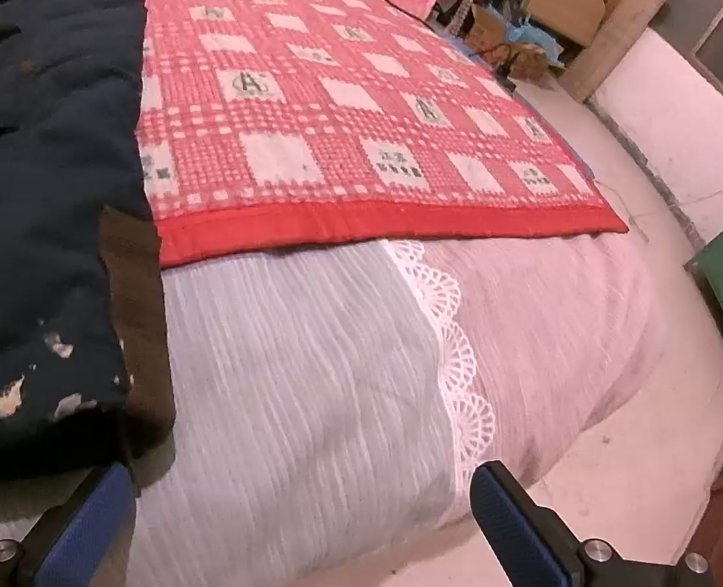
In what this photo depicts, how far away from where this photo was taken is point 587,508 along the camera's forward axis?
747 mm

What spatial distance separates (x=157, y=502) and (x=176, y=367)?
0.049 metres

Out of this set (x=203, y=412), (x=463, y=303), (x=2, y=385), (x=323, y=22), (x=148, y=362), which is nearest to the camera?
(x=2, y=385)

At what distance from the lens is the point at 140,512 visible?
0.105m

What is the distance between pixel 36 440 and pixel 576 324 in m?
0.296

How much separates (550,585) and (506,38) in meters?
2.498

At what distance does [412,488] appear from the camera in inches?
6.40

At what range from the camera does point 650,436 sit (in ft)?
3.158

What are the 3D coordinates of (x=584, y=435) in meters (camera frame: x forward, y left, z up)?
(0.847, -0.556, -0.322)

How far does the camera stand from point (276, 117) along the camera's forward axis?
0.238 meters

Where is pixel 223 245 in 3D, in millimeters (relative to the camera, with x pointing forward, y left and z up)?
(170, 59, 22)

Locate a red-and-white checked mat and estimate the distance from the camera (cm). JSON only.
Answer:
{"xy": [343, 114], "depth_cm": 27.0}

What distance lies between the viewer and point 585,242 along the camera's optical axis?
1.069ft

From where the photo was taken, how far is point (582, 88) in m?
2.627

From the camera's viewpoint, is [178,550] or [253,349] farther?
[253,349]

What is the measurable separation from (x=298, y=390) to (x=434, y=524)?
0.103m

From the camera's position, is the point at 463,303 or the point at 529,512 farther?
the point at 463,303

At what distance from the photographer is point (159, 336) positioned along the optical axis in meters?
0.115

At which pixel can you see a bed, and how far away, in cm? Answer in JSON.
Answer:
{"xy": [305, 400], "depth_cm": 14.8}
